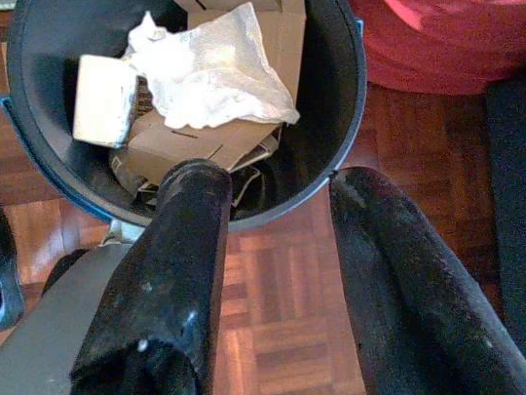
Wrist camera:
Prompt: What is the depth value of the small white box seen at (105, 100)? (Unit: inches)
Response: Looks like 15.9 in.

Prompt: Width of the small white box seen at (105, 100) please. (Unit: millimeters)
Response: Around 62 mm across.

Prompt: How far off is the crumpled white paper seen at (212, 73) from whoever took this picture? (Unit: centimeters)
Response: It's roughly 46.7 cm from the lens.

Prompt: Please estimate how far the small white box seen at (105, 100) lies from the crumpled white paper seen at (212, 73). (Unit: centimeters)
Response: Roughly 12.7 cm.

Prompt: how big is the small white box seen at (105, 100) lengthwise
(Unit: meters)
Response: 0.091 m, roughly.

